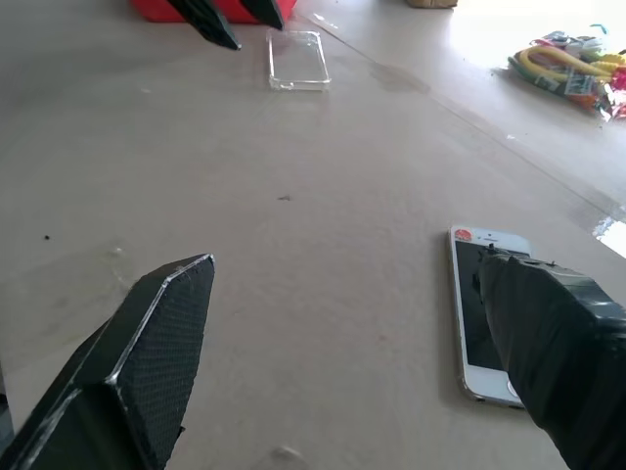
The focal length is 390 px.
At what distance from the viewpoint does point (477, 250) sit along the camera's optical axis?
0.255 m

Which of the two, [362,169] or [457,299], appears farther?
[362,169]

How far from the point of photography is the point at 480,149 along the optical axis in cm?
34.1

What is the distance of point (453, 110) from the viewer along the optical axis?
1.249 feet

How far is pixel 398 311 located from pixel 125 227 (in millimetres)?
172

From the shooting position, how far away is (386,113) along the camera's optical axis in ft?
1.177

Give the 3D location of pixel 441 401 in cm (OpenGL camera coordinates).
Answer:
(6.3, -8.0, -18.5)

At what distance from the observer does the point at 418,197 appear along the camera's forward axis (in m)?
0.283

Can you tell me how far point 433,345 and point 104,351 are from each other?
0.586ft

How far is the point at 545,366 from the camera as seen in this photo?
72mm

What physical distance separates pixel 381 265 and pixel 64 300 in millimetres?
178

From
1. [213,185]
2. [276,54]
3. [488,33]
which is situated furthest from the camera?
[488,33]

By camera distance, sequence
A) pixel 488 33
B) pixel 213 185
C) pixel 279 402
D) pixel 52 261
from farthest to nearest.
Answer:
pixel 488 33 > pixel 213 185 > pixel 52 261 > pixel 279 402

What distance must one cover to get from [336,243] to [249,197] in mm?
69

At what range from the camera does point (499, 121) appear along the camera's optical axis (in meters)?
0.380

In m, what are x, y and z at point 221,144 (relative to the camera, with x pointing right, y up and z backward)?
(-0.069, 0.071, -0.302)

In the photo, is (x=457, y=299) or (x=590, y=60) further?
(x=590, y=60)

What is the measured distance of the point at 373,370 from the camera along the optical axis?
0.190 m

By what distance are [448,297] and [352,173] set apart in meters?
0.115

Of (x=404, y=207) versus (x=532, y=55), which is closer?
(x=404, y=207)

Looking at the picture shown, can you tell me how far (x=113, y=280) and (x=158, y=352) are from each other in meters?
0.165

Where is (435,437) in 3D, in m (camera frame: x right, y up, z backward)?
(0.056, -0.091, -0.174)

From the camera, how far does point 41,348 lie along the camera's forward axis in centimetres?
18.5
